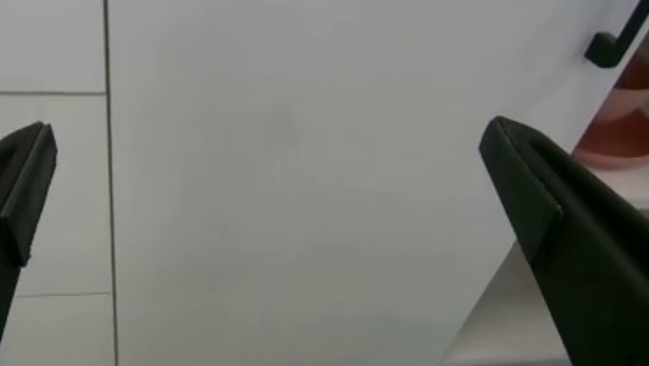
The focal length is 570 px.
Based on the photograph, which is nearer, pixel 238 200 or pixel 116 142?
pixel 116 142

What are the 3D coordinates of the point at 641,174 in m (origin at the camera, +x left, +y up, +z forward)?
(-0.339, 0.010, 0.683)

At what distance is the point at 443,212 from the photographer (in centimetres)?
54.1

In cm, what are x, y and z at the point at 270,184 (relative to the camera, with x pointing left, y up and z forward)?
(4.4, -0.2, 46.1)

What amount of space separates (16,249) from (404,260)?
1.625 ft

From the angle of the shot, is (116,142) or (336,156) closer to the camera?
(116,142)

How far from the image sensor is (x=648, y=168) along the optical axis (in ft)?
2.28

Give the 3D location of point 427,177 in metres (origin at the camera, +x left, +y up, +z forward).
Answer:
(-0.085, 0.004, 0.505)

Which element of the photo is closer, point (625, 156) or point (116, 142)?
point (116, 142)

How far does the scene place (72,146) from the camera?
1.266 ft

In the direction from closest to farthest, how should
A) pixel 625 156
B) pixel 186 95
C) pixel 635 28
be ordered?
pixel 186 95
pixel 635 28
pixel 625 156

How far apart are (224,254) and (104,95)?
0.19 meters

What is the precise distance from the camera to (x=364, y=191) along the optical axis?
19.45 inches

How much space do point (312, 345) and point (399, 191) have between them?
226 millimetres

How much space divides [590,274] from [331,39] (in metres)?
0.31

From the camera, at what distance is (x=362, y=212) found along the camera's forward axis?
512 mm

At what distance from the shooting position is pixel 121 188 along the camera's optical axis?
1.386 feet

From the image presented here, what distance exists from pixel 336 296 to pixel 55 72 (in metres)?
0.35

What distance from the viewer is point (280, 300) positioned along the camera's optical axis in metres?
0.57

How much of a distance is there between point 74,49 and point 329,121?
0.19 meters

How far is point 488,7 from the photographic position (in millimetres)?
408

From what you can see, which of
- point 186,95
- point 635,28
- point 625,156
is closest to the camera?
point 186,95

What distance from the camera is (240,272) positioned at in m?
0.52
